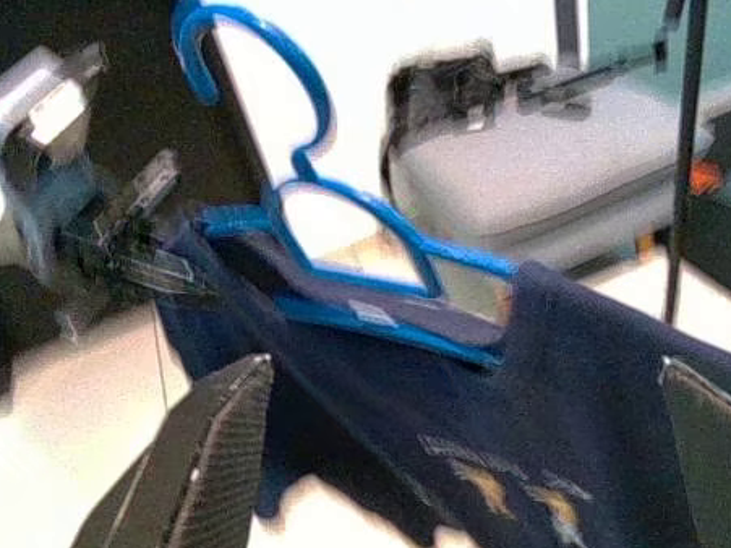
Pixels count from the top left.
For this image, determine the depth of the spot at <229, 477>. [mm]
About 87 mm
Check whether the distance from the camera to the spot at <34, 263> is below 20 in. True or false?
True
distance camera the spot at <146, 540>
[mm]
About 72 mm
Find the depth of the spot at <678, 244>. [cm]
About 76.6 cm
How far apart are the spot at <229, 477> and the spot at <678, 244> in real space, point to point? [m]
About 0.790 m
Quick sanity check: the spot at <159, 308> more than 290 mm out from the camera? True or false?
True
